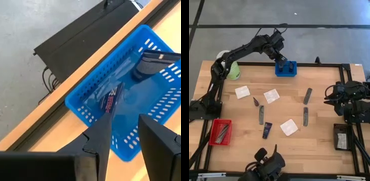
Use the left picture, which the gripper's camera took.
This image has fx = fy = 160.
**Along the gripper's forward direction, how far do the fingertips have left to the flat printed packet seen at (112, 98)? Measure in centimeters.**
Still 12.8 centimeters.

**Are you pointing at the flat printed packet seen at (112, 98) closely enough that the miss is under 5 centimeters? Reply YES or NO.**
YES

